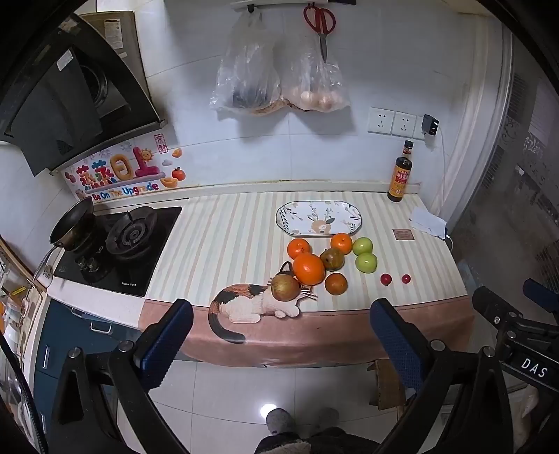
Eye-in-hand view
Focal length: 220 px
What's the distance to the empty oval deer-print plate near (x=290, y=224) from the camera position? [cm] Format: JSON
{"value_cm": 71.0}
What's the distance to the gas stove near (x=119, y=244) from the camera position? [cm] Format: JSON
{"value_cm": 67.3}
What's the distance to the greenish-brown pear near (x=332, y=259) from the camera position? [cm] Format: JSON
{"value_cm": 54.9}
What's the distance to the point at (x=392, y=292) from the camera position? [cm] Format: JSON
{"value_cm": 52.3}
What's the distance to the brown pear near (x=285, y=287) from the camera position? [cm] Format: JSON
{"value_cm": 50.4}
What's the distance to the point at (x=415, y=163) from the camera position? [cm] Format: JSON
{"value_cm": 70.7}
